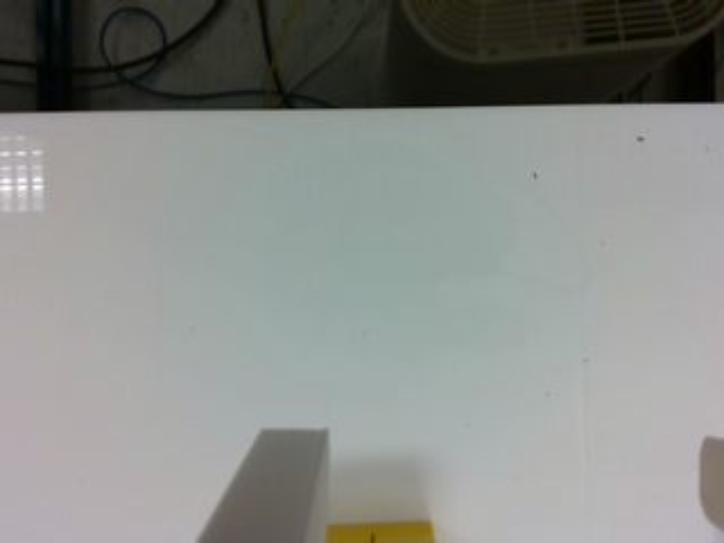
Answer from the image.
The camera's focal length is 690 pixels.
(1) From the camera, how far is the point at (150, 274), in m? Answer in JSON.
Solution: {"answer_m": 0.296}
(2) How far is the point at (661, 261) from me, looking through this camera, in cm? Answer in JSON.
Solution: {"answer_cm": 29.8}
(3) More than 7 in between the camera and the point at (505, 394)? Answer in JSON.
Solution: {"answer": true}
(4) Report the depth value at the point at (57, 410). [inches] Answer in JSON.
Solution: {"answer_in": 11.7}
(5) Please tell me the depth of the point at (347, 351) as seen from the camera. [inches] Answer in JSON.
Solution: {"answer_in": 11.7}
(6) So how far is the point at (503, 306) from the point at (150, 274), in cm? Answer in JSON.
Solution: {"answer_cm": 15.1}
